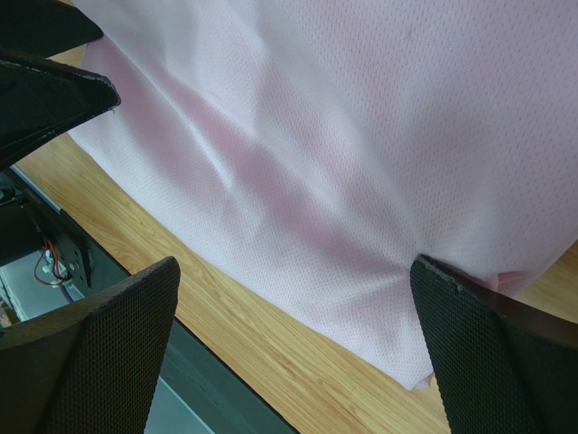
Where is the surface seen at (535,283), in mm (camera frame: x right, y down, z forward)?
(86, 23, 132)

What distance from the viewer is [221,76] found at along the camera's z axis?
170 millimetres

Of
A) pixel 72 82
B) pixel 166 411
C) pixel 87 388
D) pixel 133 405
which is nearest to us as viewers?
pixel 87 388

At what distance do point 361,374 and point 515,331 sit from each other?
14.9 cm

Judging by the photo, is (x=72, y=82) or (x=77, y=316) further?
(x=72, y=82)

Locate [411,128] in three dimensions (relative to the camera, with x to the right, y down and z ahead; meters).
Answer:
(0.039, -0.028, 0.123)

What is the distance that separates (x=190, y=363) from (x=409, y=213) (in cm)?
29.1

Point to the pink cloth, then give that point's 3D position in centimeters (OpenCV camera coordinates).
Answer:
(389, 117), at (3.3, -3.2, 12.6)

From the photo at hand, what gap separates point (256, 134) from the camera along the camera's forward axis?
17.2 centimetres

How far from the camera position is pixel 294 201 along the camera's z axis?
6.64 inches

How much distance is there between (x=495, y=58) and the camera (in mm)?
101

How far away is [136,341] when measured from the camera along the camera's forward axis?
0.110 metres

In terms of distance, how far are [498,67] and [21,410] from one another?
13.0 centimetres

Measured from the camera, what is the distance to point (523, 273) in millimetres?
119

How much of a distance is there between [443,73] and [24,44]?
218 mm

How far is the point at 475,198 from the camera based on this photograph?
0.118 meters

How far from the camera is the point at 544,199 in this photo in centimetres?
10.6

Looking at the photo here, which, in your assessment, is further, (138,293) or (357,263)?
(357,263)
